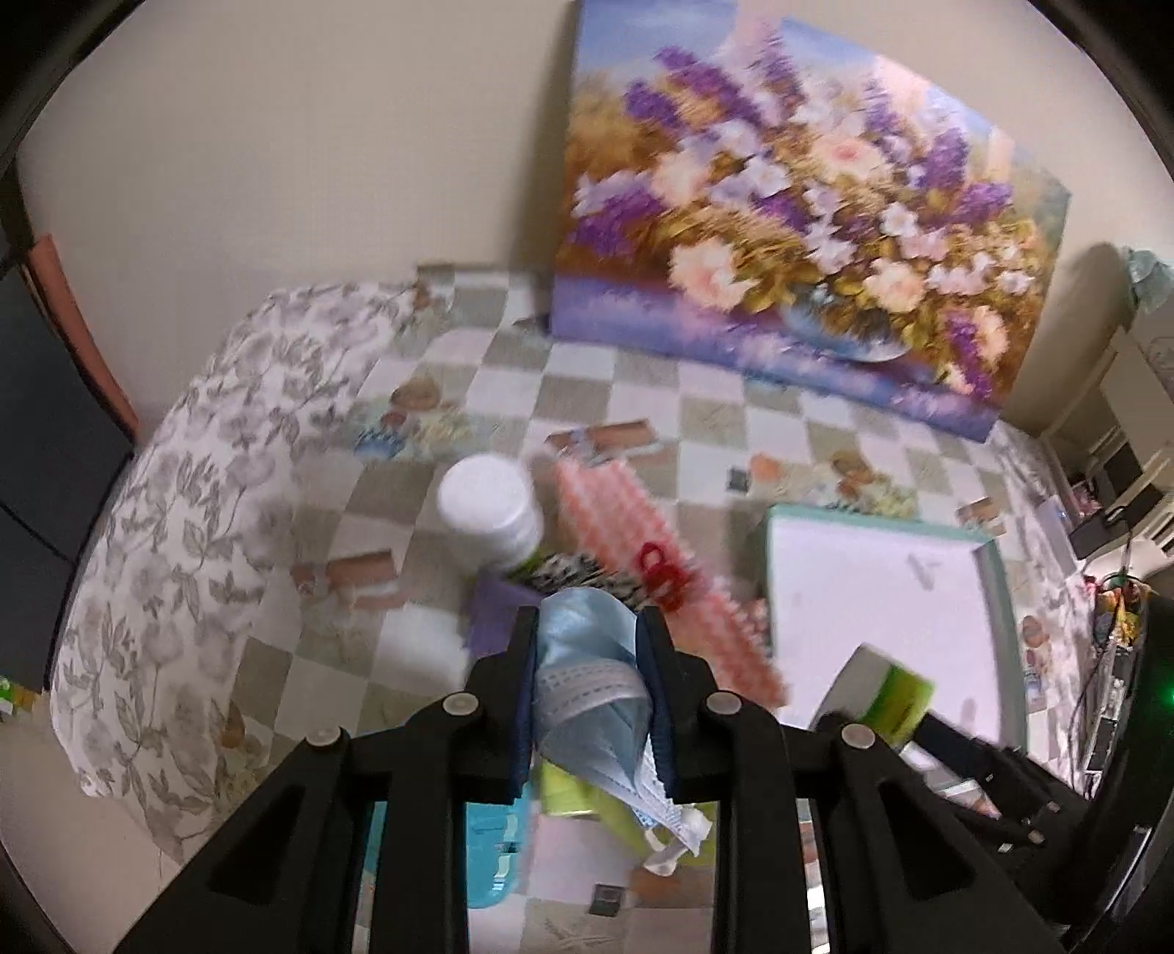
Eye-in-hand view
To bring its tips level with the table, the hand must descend 172 millimeters.
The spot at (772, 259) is 124 millimeters above the table.
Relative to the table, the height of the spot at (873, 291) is 126 millimeters.
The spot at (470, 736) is 218 millimeters above the table.
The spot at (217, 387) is 0 millimeters above the table.
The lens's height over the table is 301 millimeters.
